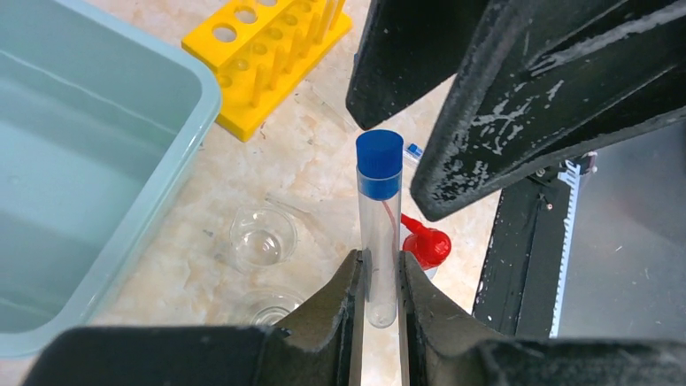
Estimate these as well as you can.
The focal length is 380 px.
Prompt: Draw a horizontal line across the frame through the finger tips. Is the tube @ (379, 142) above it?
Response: yes

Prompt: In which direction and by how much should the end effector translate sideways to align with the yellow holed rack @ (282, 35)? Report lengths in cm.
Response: 11.2 centimeters to the left

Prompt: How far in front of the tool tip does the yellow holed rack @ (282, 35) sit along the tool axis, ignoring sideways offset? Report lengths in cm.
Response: 34.8 centimeters

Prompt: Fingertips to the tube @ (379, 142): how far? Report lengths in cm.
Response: 6.0 centimeters

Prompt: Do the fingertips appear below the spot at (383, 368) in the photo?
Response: no

